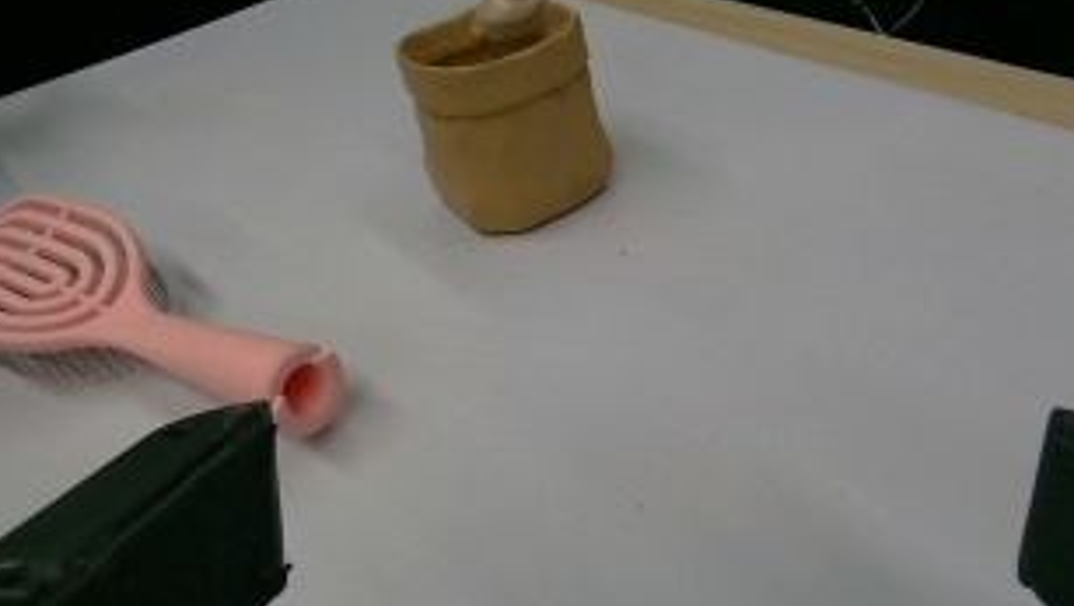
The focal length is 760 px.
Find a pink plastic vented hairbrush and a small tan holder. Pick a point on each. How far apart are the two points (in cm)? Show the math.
Pink plastic vented hairbrush: pixel (40, 292), depth ≈ 29.6 cm
Small tan holder: pixel (519, 155), depth ≈ 31.0 cm
Offset across the image ≈ 19.5 cm
Depth offset = 31.0 − 29.6 = 1.4 cm
Straight-line distance = √(offset across the image² + depth offset²) = √(19.5² + 1.4²) = 19.6 cm
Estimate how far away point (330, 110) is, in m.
0.448
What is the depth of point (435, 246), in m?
0.339
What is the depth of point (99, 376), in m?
0.301
